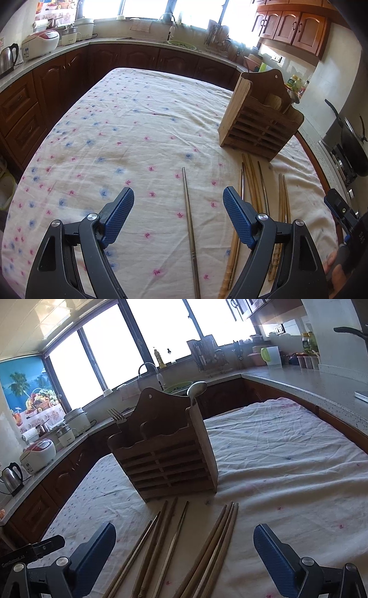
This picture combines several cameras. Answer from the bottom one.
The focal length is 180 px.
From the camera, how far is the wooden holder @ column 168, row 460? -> It's 269 millimetres away.
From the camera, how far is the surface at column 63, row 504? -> It's 1032 millimetres away.
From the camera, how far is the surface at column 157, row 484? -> It's 297 millimetres away.
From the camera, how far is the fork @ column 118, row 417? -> It's 315 millimetres away.
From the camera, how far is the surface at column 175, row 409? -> It's 292 millimetres away.
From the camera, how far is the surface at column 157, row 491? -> It's 304 millimetres away.
